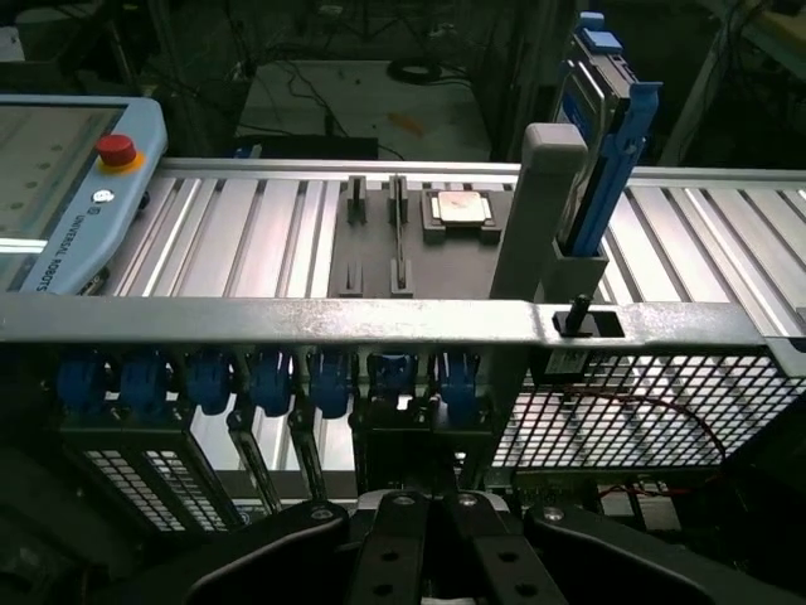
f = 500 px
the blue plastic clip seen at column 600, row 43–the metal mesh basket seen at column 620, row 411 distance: 254 millimetres.
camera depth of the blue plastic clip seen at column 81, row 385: 156 millimetres.
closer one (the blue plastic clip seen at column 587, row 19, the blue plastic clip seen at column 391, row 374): The blue plastic clip seen at column 391, row 374.
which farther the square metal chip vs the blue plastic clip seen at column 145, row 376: The square metal chip.
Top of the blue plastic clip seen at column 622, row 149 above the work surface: 164 millimetres.
